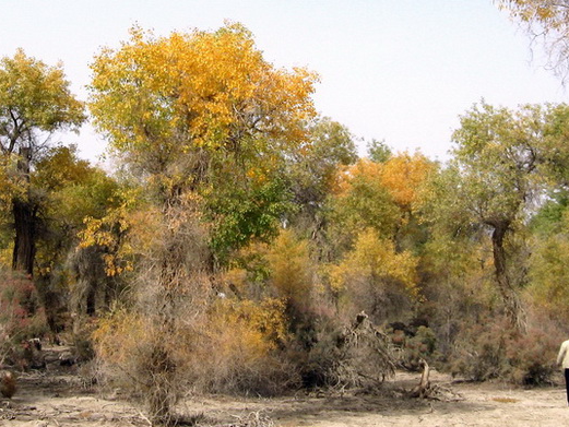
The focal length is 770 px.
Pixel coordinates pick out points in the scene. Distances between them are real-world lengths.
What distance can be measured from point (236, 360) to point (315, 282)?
909 cm

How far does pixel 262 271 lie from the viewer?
18951 mm

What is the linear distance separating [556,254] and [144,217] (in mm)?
22656

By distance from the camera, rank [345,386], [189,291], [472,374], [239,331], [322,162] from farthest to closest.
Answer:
[322,162] > [472,374] > [345,386] > [239,331] > [189,291]

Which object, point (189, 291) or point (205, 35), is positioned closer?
point (189, 291)

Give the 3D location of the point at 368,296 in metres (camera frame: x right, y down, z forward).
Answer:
(3.39, 3.37, 32.03)

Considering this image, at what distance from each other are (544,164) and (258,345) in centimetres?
1307

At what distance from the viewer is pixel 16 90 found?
2408 centimetres

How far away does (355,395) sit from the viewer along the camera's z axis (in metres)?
18.9

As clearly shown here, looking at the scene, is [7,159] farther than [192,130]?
Yes

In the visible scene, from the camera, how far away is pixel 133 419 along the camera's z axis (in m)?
13.2

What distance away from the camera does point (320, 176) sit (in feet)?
117

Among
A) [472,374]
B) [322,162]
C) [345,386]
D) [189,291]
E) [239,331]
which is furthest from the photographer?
[322,162]

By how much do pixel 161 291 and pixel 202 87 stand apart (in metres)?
4.29

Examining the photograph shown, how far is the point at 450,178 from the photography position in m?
26.1

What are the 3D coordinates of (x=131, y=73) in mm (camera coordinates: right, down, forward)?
(-2935, -2685, 14553)

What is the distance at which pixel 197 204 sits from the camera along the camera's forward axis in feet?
44.2

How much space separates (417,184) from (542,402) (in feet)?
62.8

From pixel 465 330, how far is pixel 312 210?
12.1 meters

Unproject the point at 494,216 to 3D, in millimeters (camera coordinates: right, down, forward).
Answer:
(6743, 89, 25659)

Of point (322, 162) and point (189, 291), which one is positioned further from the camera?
point (322, 162)

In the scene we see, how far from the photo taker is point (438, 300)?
3472 cm

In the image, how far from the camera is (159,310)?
12.5m
